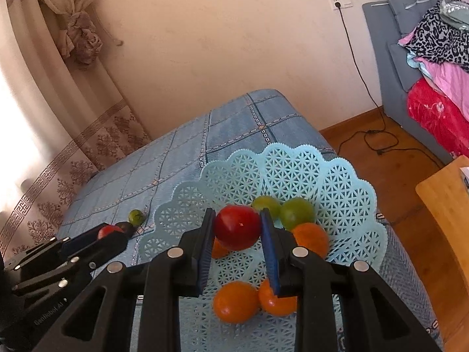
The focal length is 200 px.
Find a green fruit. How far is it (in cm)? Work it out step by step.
Pixel: (297, 210)
Edge pixels: (279, 218), (313, 206)
Span in pixels = sqrt((313 - 279)^2 + (218 - 206)^2) = 36 px
Physical span: about 3.3 cm
Distance = focal length * physical span / span in pixels = 200 * 3.3 / 36 = 18.3 cm
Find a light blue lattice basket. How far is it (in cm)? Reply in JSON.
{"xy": [282, 172], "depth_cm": 22.1}
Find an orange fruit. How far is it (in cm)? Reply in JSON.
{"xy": [235, 302], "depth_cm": 12.1}
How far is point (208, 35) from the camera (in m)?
0.996
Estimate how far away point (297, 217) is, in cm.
17.2
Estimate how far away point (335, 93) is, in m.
1.222
